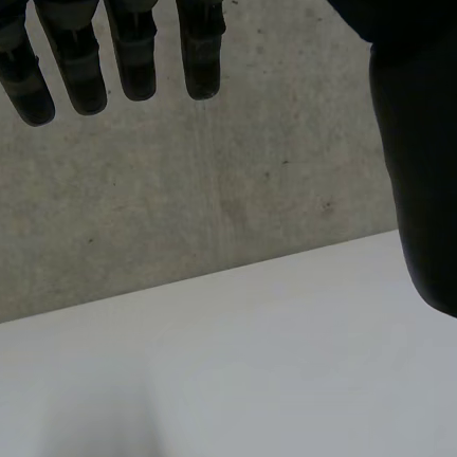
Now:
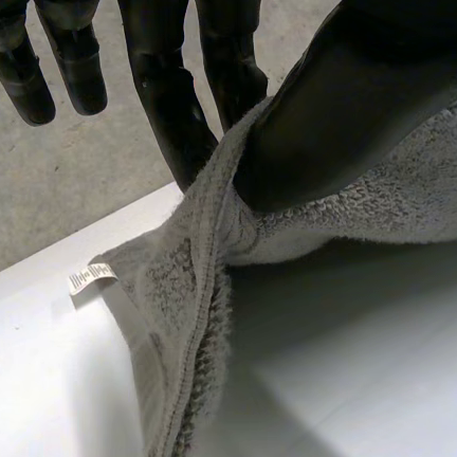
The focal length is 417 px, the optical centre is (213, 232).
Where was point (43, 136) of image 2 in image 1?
[87, 211]
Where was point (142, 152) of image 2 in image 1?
[173, 244]
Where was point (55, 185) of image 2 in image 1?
[84, 256]
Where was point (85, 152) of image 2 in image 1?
[120, 233]
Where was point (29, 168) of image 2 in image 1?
[65, 235]
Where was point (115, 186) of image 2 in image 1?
[140, 269]
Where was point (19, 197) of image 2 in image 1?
[49, 258]
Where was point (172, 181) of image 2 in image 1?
[195, 276]
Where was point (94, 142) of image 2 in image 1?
[132, 225]
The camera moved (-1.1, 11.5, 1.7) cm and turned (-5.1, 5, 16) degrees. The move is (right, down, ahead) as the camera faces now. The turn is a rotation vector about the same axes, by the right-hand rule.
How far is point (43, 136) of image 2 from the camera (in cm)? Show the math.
In image 1: (87, 211)
Lens distortion: small
Corrected for the turn = (87, 211) rotated by (5.1, -5, -16) degrees = (40, 215)
Disparity in y = 215 - 136 = 79 px
Pixels from centre = 215 - 232 = -17 px
Depth = (focal length * move down - pixels from centre * move ahead) / disparity = (417 * 11.5 - (-17) * 1.7) / 79 = (4795.5 - (-28.9)) / 79 = 4824.4 / 79 = 61.1 cm
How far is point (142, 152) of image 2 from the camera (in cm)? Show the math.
In image 1: (173, 244)
Lens distortion: small
Corrected for the turn = (173, 244) rotated by (5.1, -5, -16) degrees = (136, 223)
Disparity in y = 223 - 152 = 71 px
Pixels from centre = 223 - 232 = -9 px
Depth = (focal length * move down - pixels from centre * move ahead) / disparity = (417 * 11.5 - (-9) * 1.7) / 71 = (4795.5 - (-15.3)) / 71 = 4810.8 / 71 = 67.8 cm
